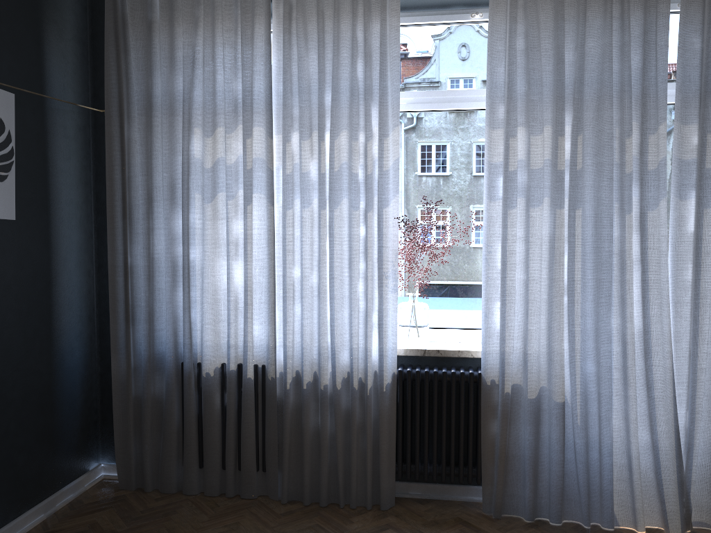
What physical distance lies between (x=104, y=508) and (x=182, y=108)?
85.7 inches

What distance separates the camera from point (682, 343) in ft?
9.83

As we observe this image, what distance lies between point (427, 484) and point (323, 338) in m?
1.01

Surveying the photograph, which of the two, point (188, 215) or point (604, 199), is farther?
point (188, 215)

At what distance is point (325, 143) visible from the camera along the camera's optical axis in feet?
10.5

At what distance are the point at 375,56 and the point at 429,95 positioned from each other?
0.45 metres

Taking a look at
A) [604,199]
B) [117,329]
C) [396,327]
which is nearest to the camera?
[604,199]

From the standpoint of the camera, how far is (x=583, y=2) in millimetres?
2929

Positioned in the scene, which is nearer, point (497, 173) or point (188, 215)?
point (497, 173)

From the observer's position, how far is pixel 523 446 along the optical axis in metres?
3.13

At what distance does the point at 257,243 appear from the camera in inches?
131

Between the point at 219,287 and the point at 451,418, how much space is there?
143 centimetres

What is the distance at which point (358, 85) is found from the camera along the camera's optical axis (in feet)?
10.3

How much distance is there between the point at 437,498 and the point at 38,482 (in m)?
2.09

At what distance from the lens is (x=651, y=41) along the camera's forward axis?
9.49ft

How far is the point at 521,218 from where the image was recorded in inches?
121

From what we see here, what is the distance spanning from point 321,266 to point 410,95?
1.12m

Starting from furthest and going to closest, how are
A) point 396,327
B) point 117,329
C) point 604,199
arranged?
1. point 117,329
2. point 396,327
3. point 604,199

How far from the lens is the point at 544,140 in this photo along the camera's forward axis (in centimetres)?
303

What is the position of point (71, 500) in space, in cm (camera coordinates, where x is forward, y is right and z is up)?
(335, -155, -122)

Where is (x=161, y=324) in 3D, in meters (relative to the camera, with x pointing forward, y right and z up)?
(3.43, -1.08, -0.27)

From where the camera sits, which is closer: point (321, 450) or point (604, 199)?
point (604, 199)

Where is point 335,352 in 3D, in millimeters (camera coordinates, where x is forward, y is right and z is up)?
(3214, -103, -400)
